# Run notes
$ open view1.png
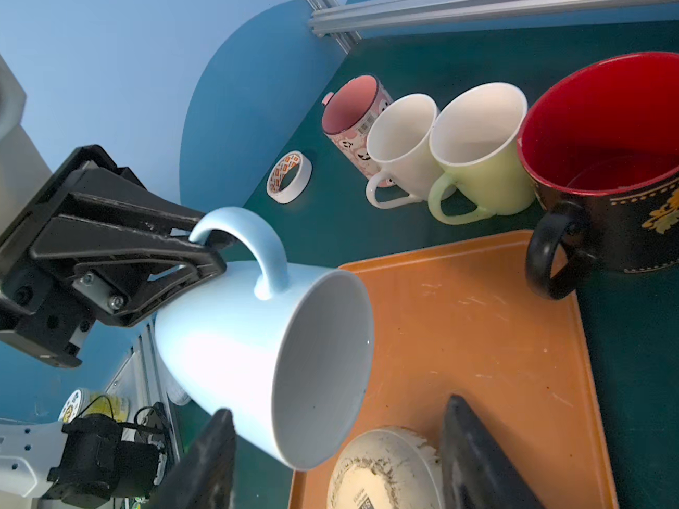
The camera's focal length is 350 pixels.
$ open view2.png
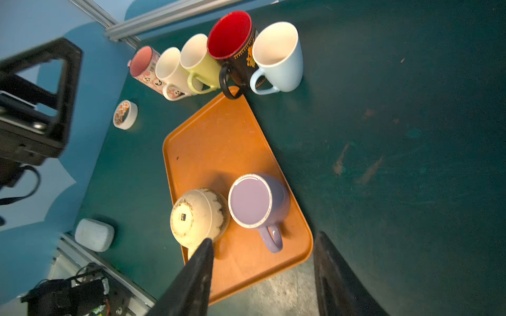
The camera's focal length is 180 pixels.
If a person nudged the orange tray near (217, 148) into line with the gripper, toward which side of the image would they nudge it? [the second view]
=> right
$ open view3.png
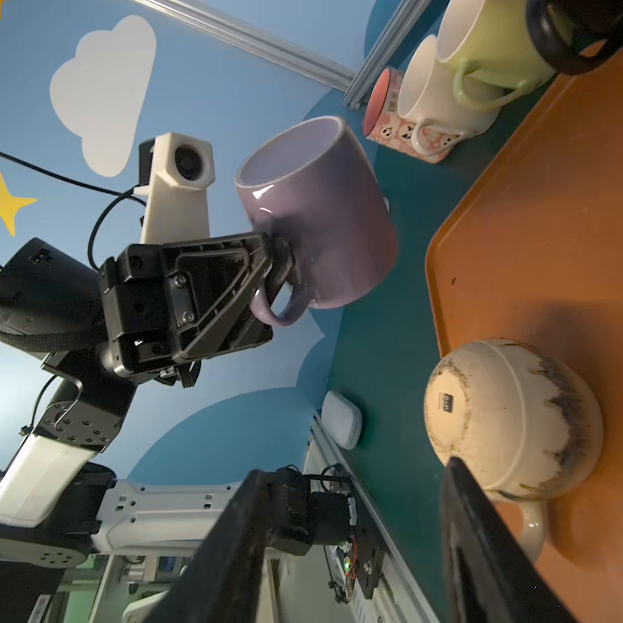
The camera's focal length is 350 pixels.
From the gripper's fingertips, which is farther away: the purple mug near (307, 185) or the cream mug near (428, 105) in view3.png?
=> the cream mug
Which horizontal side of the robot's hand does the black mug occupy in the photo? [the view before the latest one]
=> left
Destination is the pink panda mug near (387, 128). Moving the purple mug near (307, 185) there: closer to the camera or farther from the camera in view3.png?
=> farther
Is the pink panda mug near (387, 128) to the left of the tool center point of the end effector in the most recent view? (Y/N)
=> N
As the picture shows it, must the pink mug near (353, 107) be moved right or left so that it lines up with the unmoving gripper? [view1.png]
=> left
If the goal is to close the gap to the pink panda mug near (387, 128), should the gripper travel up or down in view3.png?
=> up
